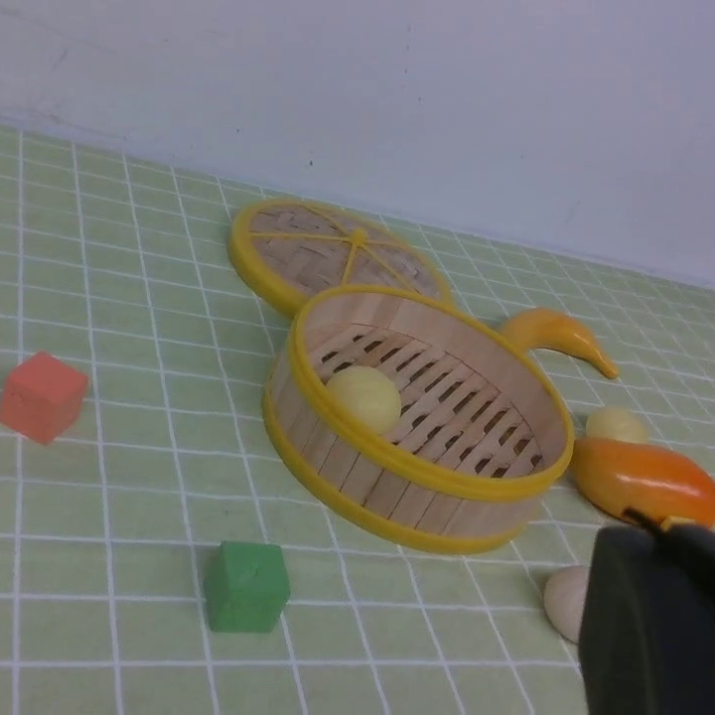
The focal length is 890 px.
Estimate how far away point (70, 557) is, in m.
0.493
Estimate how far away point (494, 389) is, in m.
0.741
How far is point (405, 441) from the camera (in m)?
0.645
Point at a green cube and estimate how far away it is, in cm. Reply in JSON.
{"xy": [246, 577], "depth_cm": 48.1}
